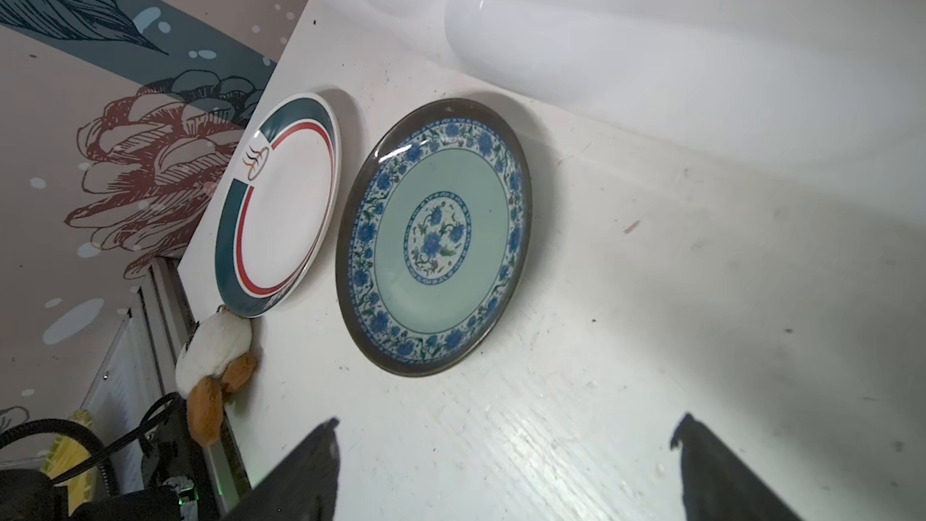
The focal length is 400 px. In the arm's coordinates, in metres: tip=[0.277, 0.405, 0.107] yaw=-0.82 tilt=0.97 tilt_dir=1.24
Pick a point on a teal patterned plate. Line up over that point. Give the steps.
Teal patterned plate: at (438, 207)
Spot straight below the gripper: (629, 410)
Error right in the image: about -0.105 m
Error up in the image: about 0.103 m
Image right, in the arm's axes = (cos(yaw), sin(yaw)) = (cos(-0.82), sin(-0.82)) = (0.682, -0.731)
Image up, in the arm's axes = (-sin(yaw), cos(yaw)) = (0.731, 0.682)
Move = error right * image right + error up * image up = -0.105 * (0.682, -0.731) + 0.103 * (0.731, 0.682) = (0.004, 0.147) m
New position = tip + move = (0.277, 0.405) + (0.004, 0.147) = (0.281, 0.552) m
Length of the move = sqrt(0.004^2 + 0.147^2) = 0.147 m
Lined up already (within 0.02 m)? 0.147 >= 0.02, so no
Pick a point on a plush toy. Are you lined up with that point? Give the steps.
Plush toy: at (215, 365)
Spot straight below the gripper: (629, 410)
Error right in the image: about -0.307 m
Error up in the image: about 0.018 m
Image right, in the arm's axes = (cos(yaw), sin(yaw)) = (cos(-0.82), sin(-0.82)) = (0.682, -0.731)
Image up, in the arm's axes = (-sin(yaw), cos(yaw)) = (0.731, 0.682)
Move = error right * image right + error up * image up = -0.307 * (0.682, -0.731) + 0.018 * (0.731, 0.682) = (-0.196, 0.237) m
New position = tip + move = (0.277, 0.405) + (-0.196, 0.237) = (0.081, 0.642) m
Length of the move = sqrt((-0.196)^2 + 0.237^2) = 0.308 m
Lined up (within 0.02 m)? 0.308 >= 0.02, so no
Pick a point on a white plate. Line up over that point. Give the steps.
White plate: at (283, 179)
Spot straight below the gripper: (629, 410)
Error right in the image: about -0.292 m
Error up in the image: about 0.166 m
Image right, in the arm's axes = (cos(yaw), sin(yaw)) = (cos(-0.82), sin(-0.82)) = (0.682, -0.731)
Image up, in the arm's axes = (-sin(yaw), cos(yaw)) = (0.731, 0.682)
Move = error right * image right + error up * image up = -0.292 * (0.682, -0.731) + 0.166 * (0.731, 0.682) = (-0.078, 0.327) m
New position = tip + move = (0.277, 0.405) + (-0.078, 0.327) = (0.199, 0.732) m
Length of the move = sqrt((-0.078)^2 + 0.327^2) = 0.336 m
Lined up already (within 0.02 m)? 0.336 >= 0.02, so no
